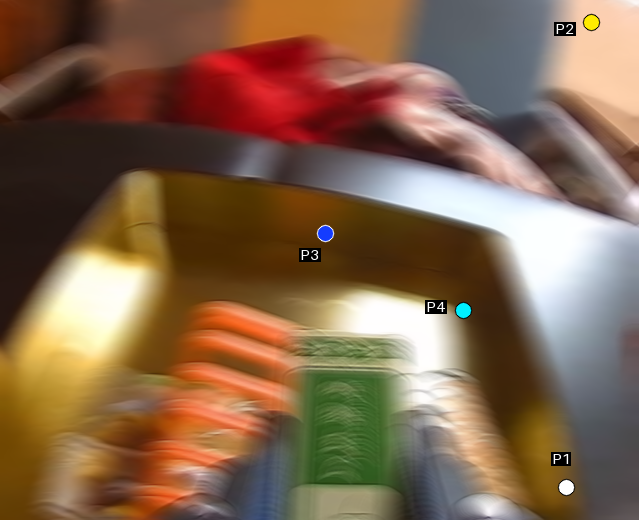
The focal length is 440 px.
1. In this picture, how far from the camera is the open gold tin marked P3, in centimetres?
32.7
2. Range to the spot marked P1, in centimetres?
15.8
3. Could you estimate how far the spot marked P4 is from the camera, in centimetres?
31.2
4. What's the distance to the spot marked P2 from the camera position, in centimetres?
103.9
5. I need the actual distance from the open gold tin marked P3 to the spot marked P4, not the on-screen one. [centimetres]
11.9
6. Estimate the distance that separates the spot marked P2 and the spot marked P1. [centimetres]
145.6
